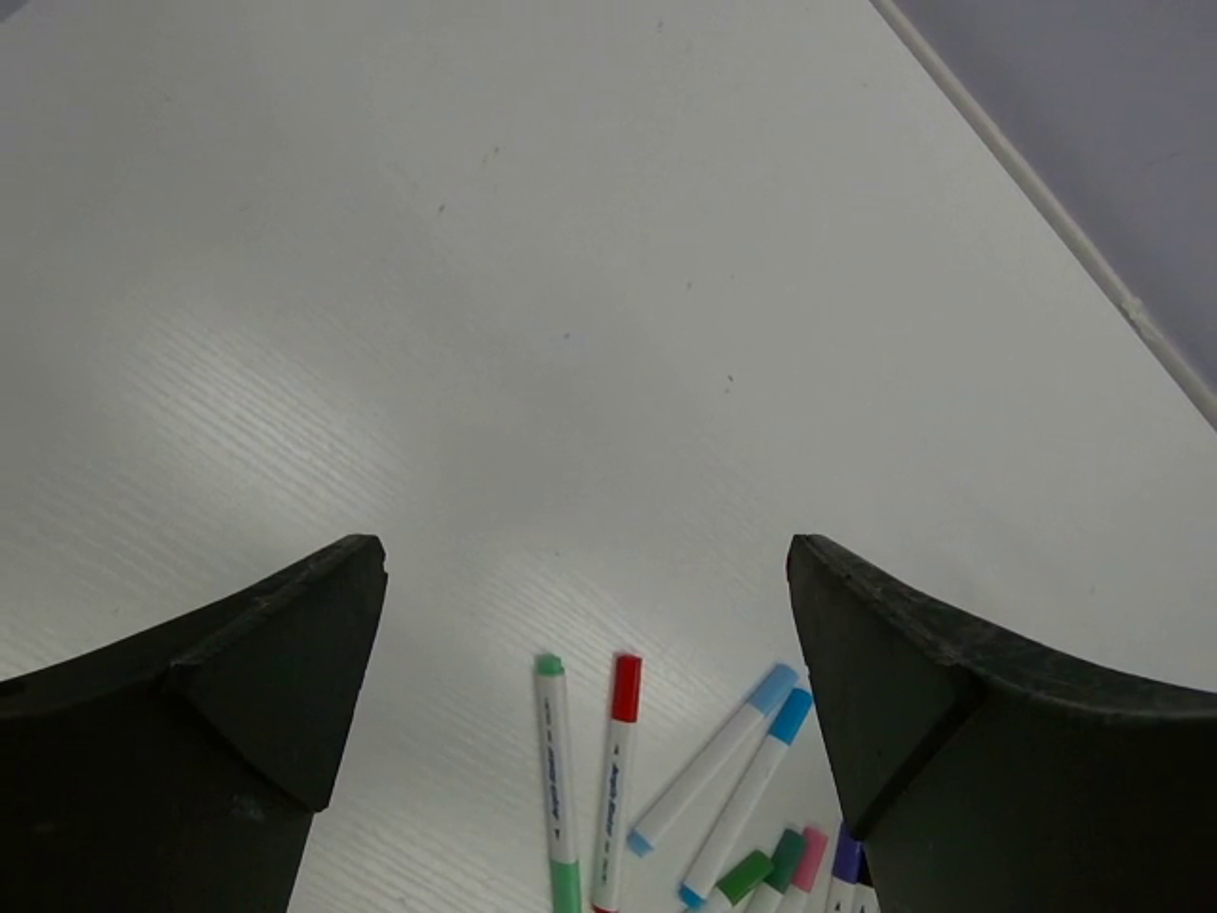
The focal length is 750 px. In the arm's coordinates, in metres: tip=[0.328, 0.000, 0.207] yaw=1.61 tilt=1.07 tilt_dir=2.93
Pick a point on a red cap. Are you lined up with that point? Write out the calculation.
Red cap: at (628, 679)
Spot straight below the gripper: (414, 556)
Offset right in the picture ≈ 0.102 m
Offset up in the picture ≈ -0.059 m
Picture right, in the arm's axes = (cos(yaw), sin(yaw)) = (cos(1.61), sin(1.61)) = (-0.039, 0.999)
Picture up, in the arm's axes = (-sin(yaw), cos(yaw)) = (-0.999, -0.039)
Move = offset right × picture right + offset up × picture up = 0.102 × (-0.039, 0.999) + (-0.059) × (-0.999, -0.039) = (0.055, 0.104) m
New position = tip + move = (0.328, 0.000) + (0.055, 0.104) = (0.383, 0.104) m
Length of the move = √(0.055² + 0.104²) = 0.118 m
Lined up (within 0.02 m)? 0.118 ≥ 0.02, so no
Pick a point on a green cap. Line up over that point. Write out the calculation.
Green cap: at (753, 866)
Spot straight below the gripper: (414, 556)
Offset right in the picture ≈ 0.175 m
Offset up in the picture ≈ -0.159 m
Picture right, in the arm's axes = (cos(yaw), sin(yaw)) = (cos(1.61), sin(1.61)) = (-0.039, 0.999)
Picture up, in the arm's axes = (-sin(yaw), cos(yaw)) = (-0.999, -0.039)
Move = offset right × picture right + offset up × picture up = 0.175 × (-0.039, 0.999) + (-0.159) × (-0.999, -0.039) = (0.152, 0.181) m
New position = tip + move = (0.328, 0.000) + (0.152, 0.181) = (0.480, 0.181) m
Length of the move = √(0.152² + 0.181²) = 0.236 m
Lined up before moving (within 0.02 m)? 0.236 ≥ 0.02, so no
